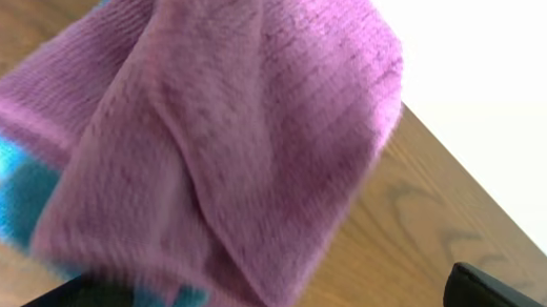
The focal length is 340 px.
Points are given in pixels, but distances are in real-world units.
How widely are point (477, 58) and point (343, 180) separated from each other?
0.269m

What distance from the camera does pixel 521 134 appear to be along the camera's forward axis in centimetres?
38.0

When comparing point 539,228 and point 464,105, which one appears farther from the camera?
point 539,228

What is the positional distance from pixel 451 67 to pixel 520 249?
1.181 ft

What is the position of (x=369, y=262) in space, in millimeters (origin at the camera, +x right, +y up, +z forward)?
(89, -101, 311)

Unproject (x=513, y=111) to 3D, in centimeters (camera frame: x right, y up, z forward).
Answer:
(26.0, 4.5, 35.8)

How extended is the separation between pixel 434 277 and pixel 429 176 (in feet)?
0.370

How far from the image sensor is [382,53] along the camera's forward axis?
151 millimetres

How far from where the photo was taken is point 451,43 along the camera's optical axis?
1.043 feet

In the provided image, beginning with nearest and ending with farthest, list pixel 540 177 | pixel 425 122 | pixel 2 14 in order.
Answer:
pixel 2 14
pixel 425 122
pixel 540 177

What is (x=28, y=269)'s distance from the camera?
0.558 feet

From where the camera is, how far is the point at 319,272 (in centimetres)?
27.5

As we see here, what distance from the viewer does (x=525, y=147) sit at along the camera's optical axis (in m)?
0.395

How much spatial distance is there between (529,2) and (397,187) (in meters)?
0.192

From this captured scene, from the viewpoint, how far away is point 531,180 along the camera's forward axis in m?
0.440

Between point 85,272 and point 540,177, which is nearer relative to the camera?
point 85,272

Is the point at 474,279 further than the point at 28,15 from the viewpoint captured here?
No

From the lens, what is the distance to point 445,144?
41.7cm

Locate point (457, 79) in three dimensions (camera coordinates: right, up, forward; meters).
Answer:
(0.192, 0.078, 0.350)

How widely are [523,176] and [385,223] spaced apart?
0.830 ft

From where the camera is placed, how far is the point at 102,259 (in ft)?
0.297

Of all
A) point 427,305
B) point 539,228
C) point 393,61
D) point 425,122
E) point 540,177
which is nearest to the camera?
point 393,61

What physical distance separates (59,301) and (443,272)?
406 millimetres
